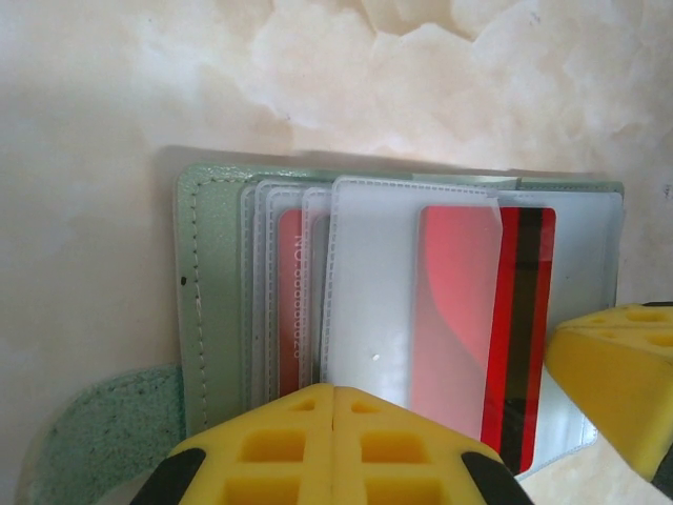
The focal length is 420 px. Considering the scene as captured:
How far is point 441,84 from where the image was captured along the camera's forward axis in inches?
4.46

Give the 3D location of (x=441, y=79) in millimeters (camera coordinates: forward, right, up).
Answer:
(113, 31, 48)

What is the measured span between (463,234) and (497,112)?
0.148ft

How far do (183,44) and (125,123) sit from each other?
0.02 m

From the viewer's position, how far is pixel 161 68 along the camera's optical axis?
7.9 cm

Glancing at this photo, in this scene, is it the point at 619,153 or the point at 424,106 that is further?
the point at 619,153

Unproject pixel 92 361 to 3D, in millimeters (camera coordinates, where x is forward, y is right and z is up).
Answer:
(78, -45, -20)

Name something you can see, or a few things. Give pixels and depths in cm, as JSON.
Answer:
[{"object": "card holder", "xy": [216, 305], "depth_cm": 8.4}]

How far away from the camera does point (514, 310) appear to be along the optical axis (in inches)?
4.77

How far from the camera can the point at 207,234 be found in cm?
8.2

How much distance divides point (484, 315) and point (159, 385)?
84 mm

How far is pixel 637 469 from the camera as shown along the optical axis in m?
0.11

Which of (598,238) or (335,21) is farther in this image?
(598,238)

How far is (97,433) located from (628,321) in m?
0.15

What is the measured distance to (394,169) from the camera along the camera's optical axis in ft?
0.36

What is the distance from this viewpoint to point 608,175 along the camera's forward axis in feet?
0.52

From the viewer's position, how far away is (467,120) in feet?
0.39

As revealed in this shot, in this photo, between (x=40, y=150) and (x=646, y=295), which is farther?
(x=646, y=295)
